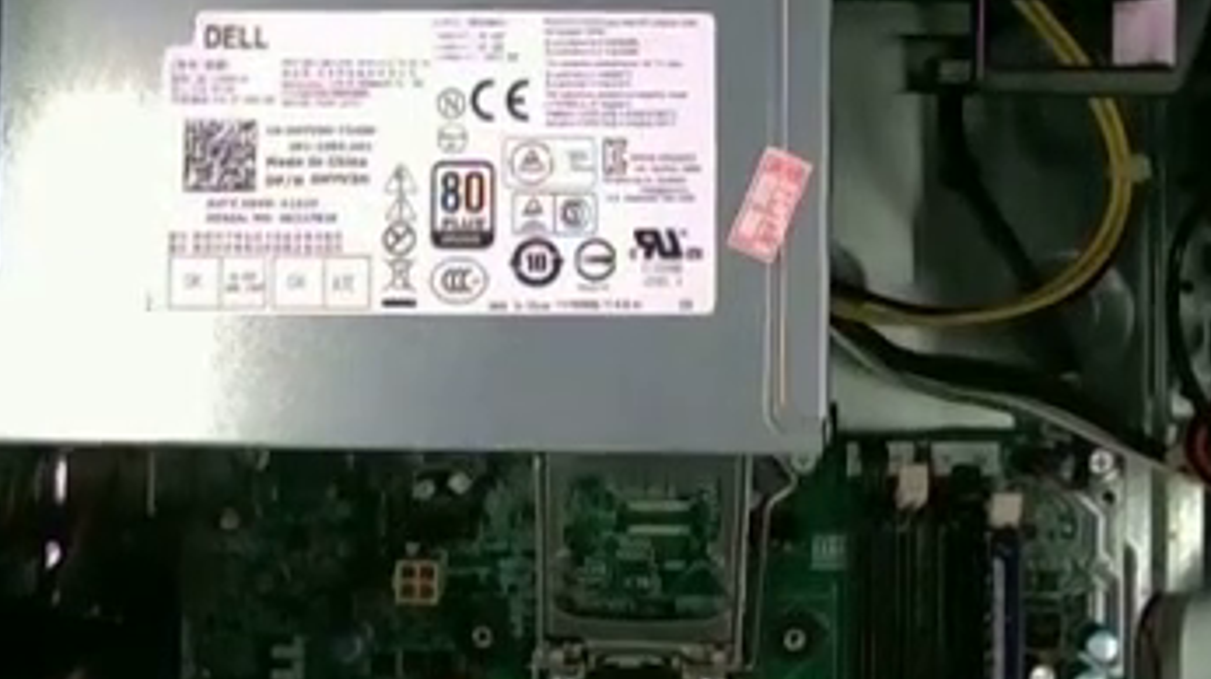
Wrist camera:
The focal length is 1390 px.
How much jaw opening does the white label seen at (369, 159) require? 1.7 inches.
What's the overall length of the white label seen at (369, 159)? 3.0 inches.
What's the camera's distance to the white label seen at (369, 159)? 7.6 inches.
